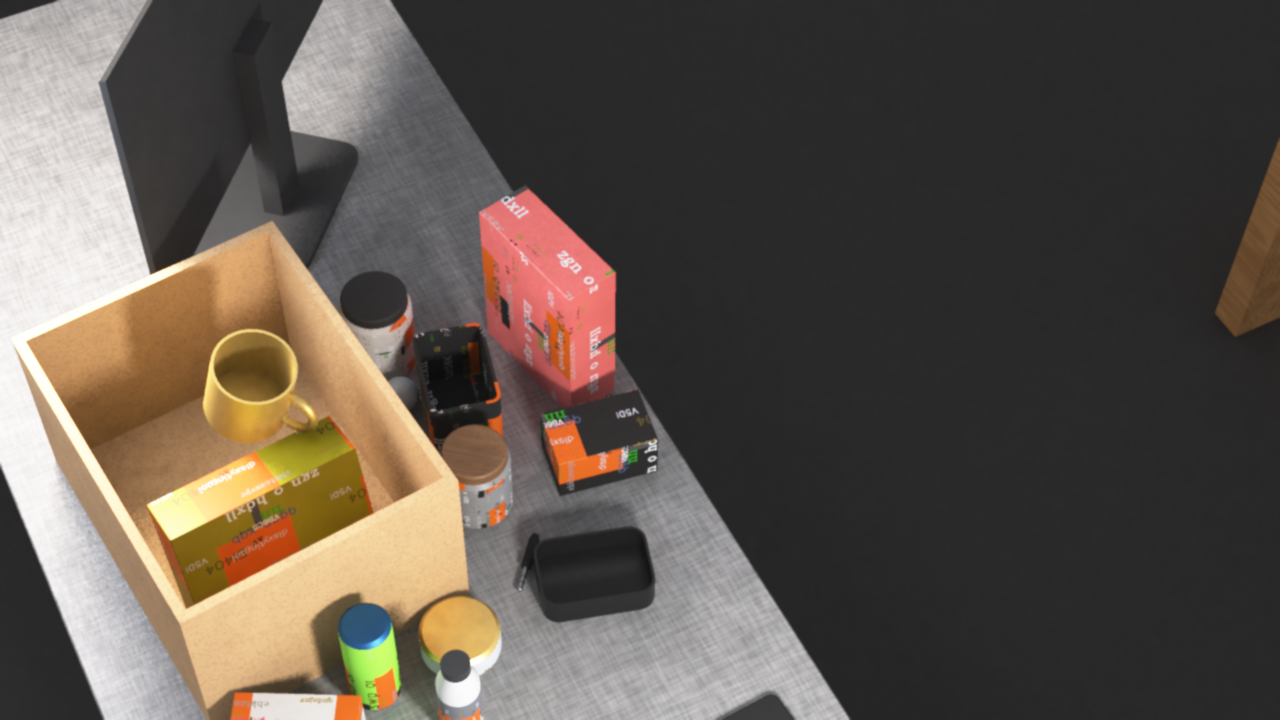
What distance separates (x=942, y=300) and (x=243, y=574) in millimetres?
1807

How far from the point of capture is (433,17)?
4095 millimetres

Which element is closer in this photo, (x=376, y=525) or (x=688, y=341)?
(x=376, y=525)

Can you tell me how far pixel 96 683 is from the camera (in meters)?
2.186

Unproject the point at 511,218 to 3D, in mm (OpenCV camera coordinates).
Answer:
(-140, -154, 2297)

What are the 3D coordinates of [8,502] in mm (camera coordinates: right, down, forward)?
(-1017, 229, 3405)

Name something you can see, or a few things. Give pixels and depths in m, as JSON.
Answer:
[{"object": "bin", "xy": [456, 381], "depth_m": 2.424}, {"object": "plug", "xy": [527, 560], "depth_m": 2.269}]

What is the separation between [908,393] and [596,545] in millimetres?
1378

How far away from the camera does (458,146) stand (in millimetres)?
2649

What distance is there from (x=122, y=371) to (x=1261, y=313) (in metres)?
2.098

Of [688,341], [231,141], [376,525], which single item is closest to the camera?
[376,525]

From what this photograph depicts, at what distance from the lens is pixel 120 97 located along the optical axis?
6.833ft

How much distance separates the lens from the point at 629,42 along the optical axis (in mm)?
4060

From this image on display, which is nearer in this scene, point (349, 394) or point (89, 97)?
point (349, 394)

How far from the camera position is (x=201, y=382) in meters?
2.388

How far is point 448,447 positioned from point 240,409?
9.30 inches

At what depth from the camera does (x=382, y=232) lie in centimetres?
256.2

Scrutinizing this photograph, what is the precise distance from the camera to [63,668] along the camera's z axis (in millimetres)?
3224
